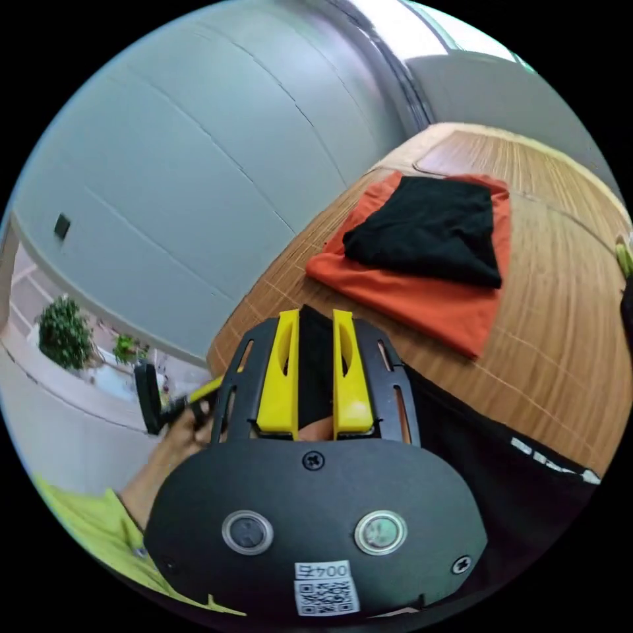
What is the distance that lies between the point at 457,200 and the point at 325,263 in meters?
0.21

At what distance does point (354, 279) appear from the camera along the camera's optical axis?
0.22 meters

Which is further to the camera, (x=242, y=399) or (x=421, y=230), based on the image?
(x=421, y=230)

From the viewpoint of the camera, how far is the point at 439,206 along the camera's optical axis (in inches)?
7.40

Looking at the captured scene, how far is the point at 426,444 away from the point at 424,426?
0.054 ft

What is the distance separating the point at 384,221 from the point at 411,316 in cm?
13.2

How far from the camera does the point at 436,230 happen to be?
17.7 cm

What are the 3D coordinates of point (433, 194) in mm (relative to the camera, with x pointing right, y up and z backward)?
(171, 185, -200)

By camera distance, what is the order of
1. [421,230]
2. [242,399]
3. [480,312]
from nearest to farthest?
[242,399] → [480,312] → [421,230]

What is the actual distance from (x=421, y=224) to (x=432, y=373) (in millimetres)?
175

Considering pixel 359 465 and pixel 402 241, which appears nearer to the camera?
pixel 359 465

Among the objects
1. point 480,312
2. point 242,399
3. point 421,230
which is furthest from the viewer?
point 421,230

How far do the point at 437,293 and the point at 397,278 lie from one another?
0.161 feet

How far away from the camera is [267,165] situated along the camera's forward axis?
2.518 feet

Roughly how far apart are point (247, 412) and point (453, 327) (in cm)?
18.4

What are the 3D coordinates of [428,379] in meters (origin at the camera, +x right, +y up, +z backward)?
(0.107, -0.056, -0.151)

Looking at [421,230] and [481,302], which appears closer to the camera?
[481,302]

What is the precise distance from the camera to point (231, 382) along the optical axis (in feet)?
0.24

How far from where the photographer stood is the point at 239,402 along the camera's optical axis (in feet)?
0.21

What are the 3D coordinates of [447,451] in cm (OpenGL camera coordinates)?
(11.5, -11.4, -11.2)

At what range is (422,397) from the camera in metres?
0.15

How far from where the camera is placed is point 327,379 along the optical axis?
19.9 centimetres

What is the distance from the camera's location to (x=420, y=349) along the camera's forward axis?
16.7 centimetres
